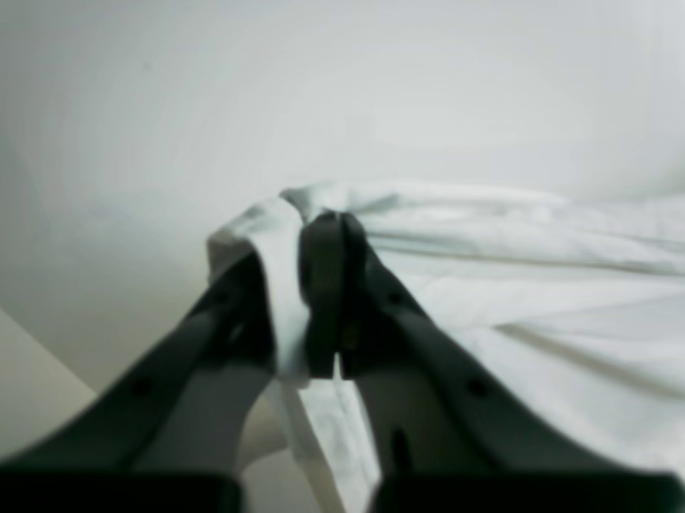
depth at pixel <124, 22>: 41.2 centimeters
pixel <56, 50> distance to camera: 40.7 centimeters
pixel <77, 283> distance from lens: 55.2 centimeters
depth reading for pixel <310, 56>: 46.5 centimeters
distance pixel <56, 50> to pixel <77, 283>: 31.7 centimeters
